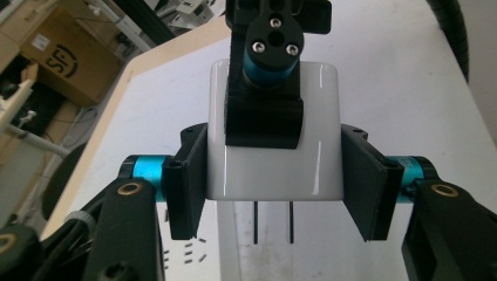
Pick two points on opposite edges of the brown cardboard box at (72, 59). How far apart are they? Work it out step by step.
Real size ≈ 58.6 cm
Edges: (49, 85), (93, 38)
Apparent size = √((93 − 49)² + (85 − 38)²) = 64 px
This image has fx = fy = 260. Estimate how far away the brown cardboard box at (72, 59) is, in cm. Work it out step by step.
Distance = focal length × real size ÷ apparent size = 260 × 58.6 ÷ 64 = 238.1 cm
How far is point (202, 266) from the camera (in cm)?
19.8
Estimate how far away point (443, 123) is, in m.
0.19
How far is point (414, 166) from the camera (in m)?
0.08
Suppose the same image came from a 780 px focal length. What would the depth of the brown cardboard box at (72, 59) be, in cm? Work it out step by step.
Distance = focal length × real size ÷ apparent size = 780 × 58.6 ÷ 64 = 714.2 cm
